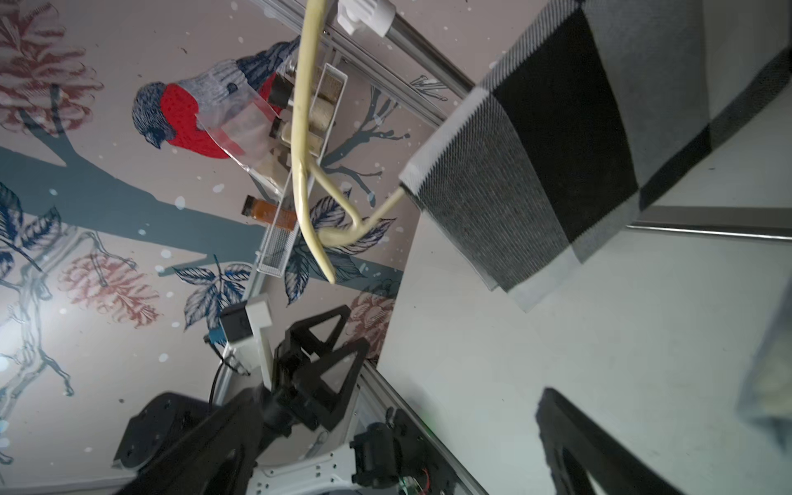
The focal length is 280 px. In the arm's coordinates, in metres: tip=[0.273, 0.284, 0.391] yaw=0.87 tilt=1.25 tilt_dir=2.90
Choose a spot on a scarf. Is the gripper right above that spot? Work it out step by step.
Scarf: pixel (535, 163)
Where the gripper would land: (685, 424)
Error right in the image ≈ 0.029 m (measured parallel to the ground, though from here the point appears left of the landing spot)
Error up in the image ≈ 0.157 m
Image right, in the arm's axes = (cos(yaw), sin(yaw)) = (cos(0.87), sin(0.87)) = (0.645, 0.764)
Image up, in the arm's axes = (-sin(yaw), cos(yaw)) = (-0.764, 0.645)
Move = error right × image right + error up × image up = 0.029 × (0.645, 0.764) + 0.157 × (-0.764, 0.645) = (-0.101, 0.123) m
New position = tip + move = (0.273, 0.284) + (-0.101, 0.123) = (0.172, 0.407) m
Length of the move = √((-0.101)² + 0.123²) = 0.159 m
Lined up (within 0.02 m)? 0.159 ≥ 0.02, so no
